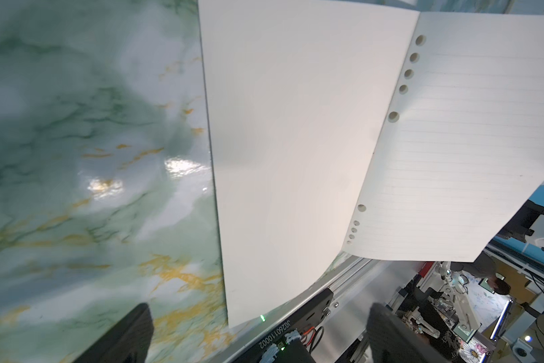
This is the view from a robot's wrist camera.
(1) Report the distance the notebook near (388,119) lies ahead of the fingertips along the gripper's heading.
Solution: 12.6 cm
(2) Looking at this frame, should the TCP go left to align with the notebook near (388,119)? Reply YES or NO.
Solution: NO
